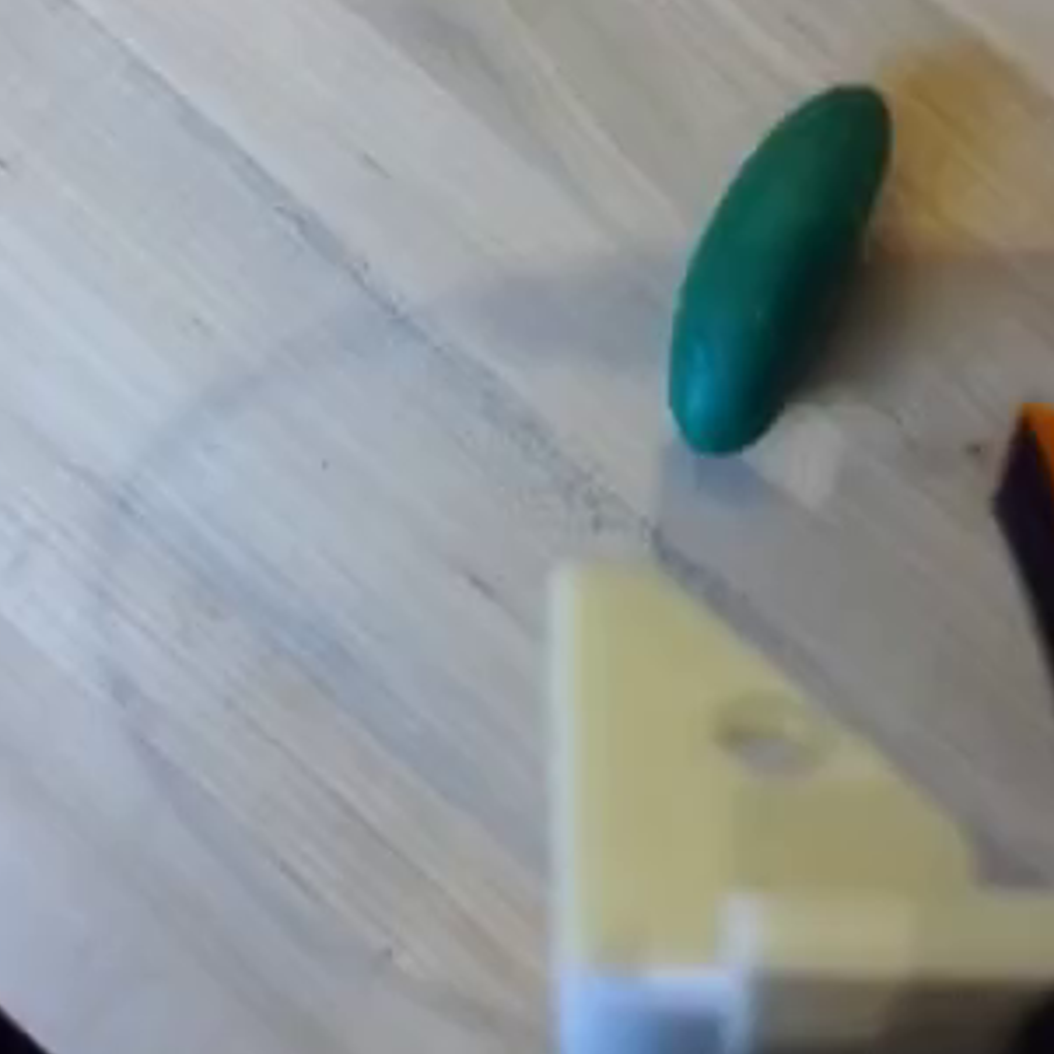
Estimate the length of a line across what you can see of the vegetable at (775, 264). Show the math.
True span: about 9.2 cm
Endpoints: (700, 454), (847, 86)
Span in the image = sqrt((847 - 700)^2 + (454 - 86)^2) = 396 px
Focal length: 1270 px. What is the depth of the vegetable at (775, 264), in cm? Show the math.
Distance from the camera = focal length * true span / span in the image = 1270 * 9.2 / 396 = 29.5 cm
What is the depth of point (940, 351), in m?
0.311
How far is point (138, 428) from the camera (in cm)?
34.4
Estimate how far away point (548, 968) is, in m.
0.320
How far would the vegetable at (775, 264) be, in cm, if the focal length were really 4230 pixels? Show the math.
Distance from the camera = focal length * true span / span in the image = 4230 * 9.2 / 396 = 98.3 cm
